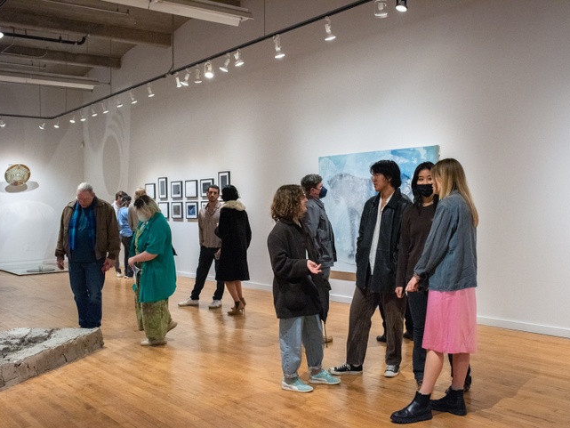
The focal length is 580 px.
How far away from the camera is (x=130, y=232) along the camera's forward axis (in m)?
11.2

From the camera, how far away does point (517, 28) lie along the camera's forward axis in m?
6.12

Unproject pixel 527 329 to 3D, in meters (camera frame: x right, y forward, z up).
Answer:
(2.56, 6.09, -1.22)

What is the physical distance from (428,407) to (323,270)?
1949 mm

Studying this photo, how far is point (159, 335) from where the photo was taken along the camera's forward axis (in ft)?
19.0

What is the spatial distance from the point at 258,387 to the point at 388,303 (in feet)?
3.87

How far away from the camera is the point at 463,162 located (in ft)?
21.8

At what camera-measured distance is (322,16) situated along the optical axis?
7019mm

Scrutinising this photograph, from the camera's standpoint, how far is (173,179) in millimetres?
12058

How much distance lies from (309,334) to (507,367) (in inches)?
70.5

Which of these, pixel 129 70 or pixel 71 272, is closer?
pixel 71 272

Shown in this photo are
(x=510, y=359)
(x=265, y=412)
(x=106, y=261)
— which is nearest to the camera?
(x=265, y=412)

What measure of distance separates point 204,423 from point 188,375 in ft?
3.73

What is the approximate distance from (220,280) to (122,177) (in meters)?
7.53

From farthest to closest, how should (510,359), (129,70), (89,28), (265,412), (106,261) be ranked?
(129,70) > (89,28) > (106,261) > (510,359) > (265,412)

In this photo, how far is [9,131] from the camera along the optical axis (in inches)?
586

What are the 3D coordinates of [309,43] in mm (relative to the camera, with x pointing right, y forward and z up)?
(368, 8572, 2516)

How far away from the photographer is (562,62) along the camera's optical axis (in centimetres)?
580

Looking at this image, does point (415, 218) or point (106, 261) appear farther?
point (106, 261)

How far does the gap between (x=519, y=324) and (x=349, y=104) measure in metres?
3.64

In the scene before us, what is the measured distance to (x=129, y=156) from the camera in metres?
13.8

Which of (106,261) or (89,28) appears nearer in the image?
(106,261)

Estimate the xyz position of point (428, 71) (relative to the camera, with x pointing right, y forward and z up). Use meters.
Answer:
(1.73, 6.99, 1.72)
